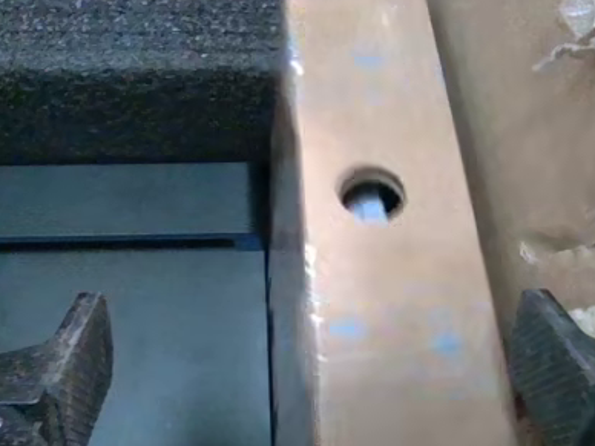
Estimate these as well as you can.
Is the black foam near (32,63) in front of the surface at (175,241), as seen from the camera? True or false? true
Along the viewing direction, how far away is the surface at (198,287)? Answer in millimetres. 341 millimetres
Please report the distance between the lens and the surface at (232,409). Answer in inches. 12.8 inches
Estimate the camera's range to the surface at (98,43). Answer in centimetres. 27.4 centimetres
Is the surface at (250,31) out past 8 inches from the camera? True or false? true
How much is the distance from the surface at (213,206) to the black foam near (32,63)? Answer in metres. 0.106 metres
